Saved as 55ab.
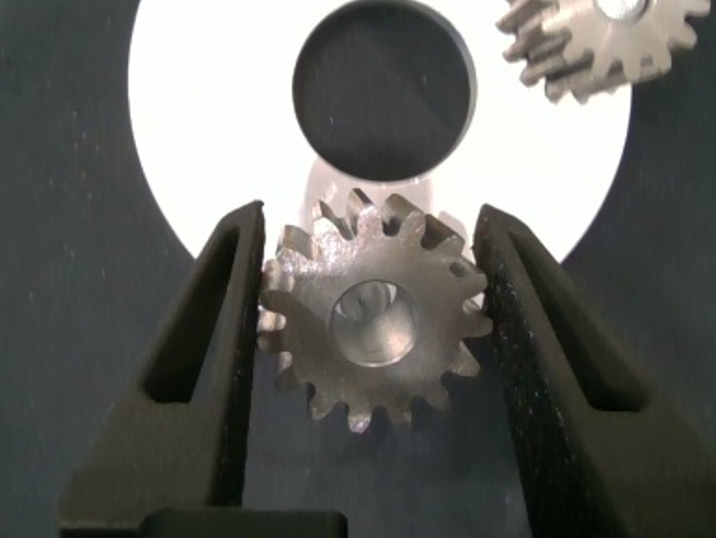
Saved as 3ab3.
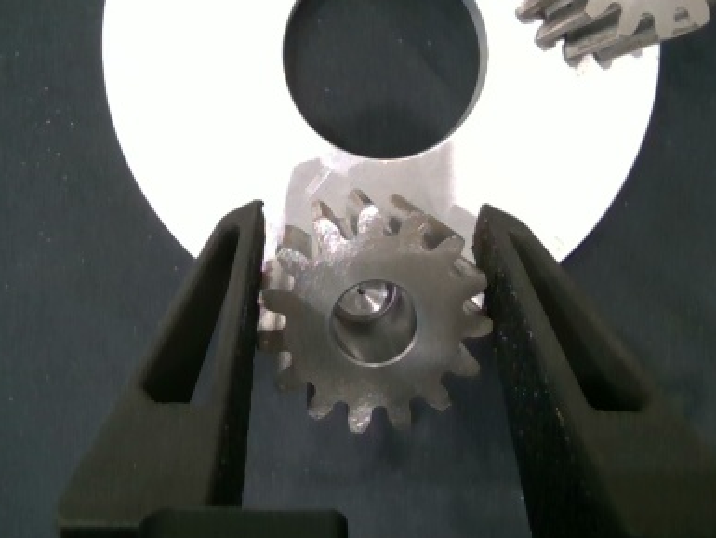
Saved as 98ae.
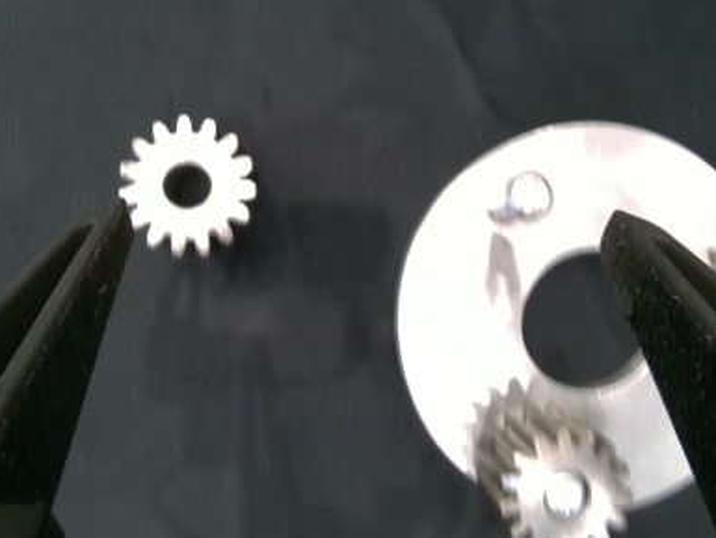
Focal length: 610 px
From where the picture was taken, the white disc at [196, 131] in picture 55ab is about 16.0 cm away.
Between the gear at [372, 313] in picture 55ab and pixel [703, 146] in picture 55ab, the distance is 13.0 cm.
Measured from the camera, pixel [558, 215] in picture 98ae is 21.7 cm away.
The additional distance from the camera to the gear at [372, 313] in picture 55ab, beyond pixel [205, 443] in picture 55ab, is 4.6 cm.
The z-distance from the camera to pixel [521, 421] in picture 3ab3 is 9.7 cm.
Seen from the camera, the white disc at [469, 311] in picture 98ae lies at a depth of 21.6 cm.
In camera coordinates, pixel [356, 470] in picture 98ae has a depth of 22.2 cm.
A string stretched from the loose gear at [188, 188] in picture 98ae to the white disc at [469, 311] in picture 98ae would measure 10.6 cm.
